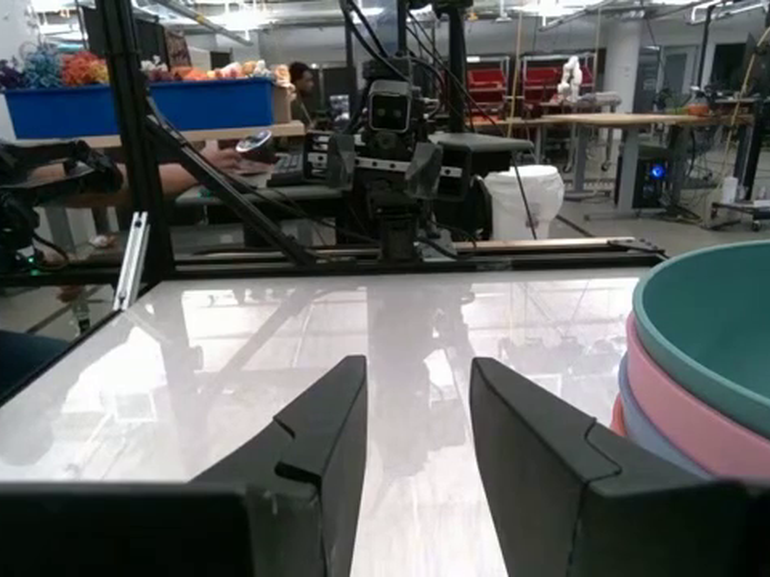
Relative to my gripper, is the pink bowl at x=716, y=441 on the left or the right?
right
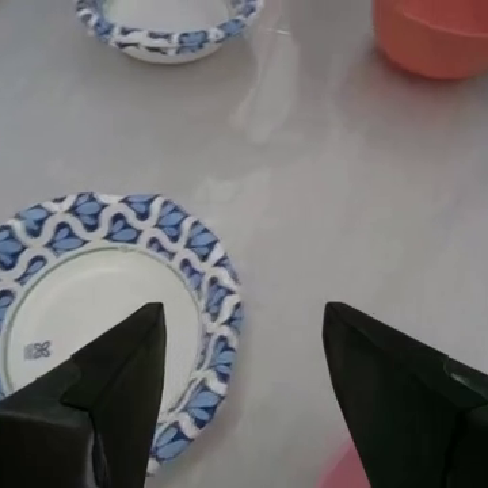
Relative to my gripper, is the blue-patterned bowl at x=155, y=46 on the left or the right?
left
